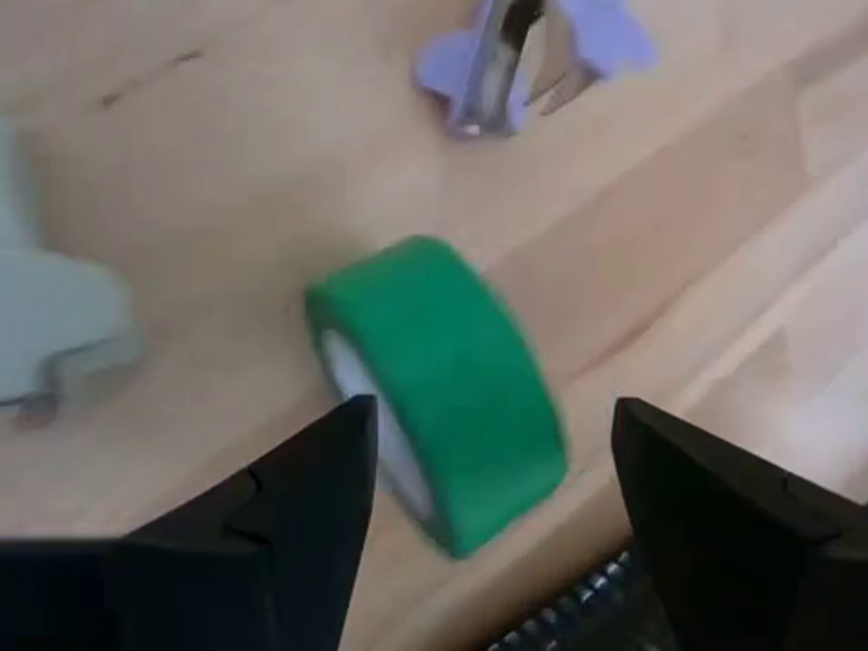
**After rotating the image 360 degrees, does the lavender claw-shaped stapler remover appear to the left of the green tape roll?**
no

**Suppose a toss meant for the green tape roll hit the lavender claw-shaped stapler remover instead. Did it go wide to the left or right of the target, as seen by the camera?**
right

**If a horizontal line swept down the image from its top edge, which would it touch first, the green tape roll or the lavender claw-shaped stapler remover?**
the lavender claw-shaped stapler remover

